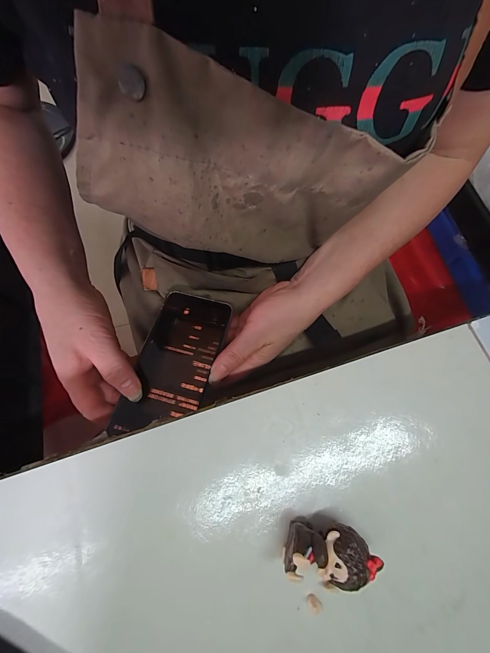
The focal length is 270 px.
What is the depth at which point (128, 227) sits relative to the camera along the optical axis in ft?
1.115

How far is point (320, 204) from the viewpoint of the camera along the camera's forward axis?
0.205 m

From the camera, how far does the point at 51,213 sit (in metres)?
0.252

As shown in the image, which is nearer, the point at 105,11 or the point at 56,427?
the point at 105,11

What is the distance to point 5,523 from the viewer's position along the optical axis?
5.58 inches

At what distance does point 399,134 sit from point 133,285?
0.947 ft

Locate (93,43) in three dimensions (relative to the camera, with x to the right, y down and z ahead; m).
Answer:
(-0.068, -0.127, 0.120)

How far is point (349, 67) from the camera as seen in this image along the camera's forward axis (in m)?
0.135

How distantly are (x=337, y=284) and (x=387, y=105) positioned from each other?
13.2cm

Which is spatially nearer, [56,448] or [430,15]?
[430,15]

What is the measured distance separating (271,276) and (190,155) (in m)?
0.148

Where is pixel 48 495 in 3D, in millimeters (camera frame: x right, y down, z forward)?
(-107, 92, 148)

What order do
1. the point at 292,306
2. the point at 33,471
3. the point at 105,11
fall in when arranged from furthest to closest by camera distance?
1. the point at 292,306
2. the point at 33,471
3. the point at 105,11

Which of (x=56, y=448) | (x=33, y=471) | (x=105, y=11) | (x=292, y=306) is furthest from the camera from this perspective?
(x=56, y=448)

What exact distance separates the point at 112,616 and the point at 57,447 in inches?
18.23

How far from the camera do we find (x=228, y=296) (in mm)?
297

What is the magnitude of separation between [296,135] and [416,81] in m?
0.070

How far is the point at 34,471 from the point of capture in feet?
0.488

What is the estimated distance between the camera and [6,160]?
23.3 cm

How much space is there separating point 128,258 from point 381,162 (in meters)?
0.277

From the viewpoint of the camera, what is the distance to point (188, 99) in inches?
5.37

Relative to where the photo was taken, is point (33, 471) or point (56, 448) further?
point (56, 448)

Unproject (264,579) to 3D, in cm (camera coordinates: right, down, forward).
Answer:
(1.0, 13.1, 13.9)
